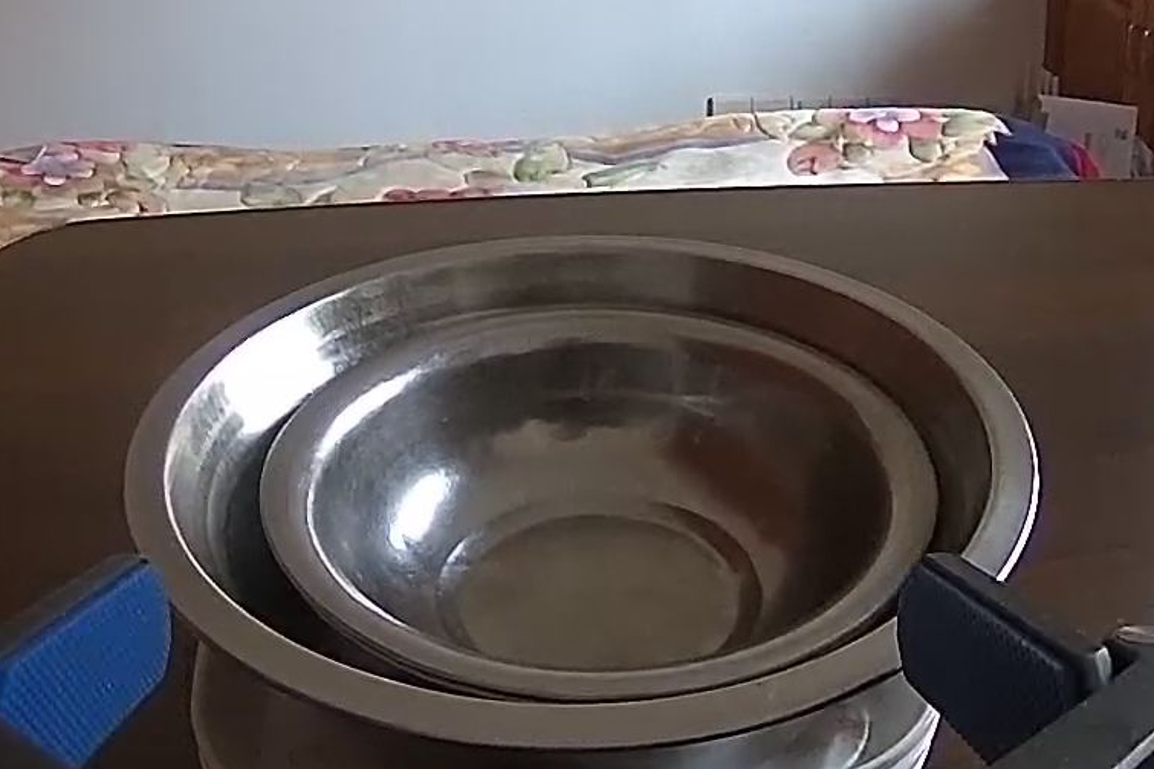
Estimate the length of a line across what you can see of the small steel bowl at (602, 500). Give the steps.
True span ≈ 13.6 cm
Opposite edges: (262, 503), (936, 503)
Span in pixels = 936 − 262 = 674 px
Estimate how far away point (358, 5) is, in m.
2.176
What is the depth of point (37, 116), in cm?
220.1
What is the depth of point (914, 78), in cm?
232.0
